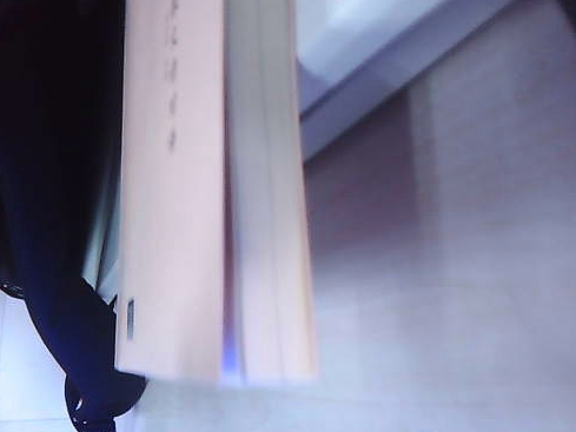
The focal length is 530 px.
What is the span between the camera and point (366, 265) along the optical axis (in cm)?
19.7

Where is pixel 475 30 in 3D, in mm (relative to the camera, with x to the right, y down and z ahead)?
(50, -50, 147)

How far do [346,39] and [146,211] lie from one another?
9.5 cm

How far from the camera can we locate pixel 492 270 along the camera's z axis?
145 millimetres

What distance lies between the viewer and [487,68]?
154mm

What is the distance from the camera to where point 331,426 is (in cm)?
20.8

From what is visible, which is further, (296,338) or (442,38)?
(442,38)

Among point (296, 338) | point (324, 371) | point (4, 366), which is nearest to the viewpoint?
point (296, 338)

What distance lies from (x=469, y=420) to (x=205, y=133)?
0.105 meters

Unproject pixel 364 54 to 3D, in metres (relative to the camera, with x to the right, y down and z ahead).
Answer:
(0.019, -0.039, 0.133)

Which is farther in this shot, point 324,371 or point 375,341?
point 324,371

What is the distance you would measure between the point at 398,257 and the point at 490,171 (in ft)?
0.147

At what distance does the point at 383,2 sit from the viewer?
0.379 feet

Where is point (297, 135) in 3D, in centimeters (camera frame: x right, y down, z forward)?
(0.2, -2.0, 13.4)

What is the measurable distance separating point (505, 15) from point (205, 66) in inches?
3.23

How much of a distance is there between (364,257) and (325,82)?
0.076 m

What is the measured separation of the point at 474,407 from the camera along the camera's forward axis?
146mm

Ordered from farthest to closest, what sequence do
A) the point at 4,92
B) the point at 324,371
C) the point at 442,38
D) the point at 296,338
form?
the point at 4,92 → the point at 324,371 → the point at 442,38 → the point at 296,338

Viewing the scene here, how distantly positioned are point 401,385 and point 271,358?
0.243 feet

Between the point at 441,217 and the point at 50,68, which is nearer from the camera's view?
the point at 441,217

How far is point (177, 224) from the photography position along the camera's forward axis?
15.0 cm

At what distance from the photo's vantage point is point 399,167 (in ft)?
0.606

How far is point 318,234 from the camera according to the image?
23.1cm
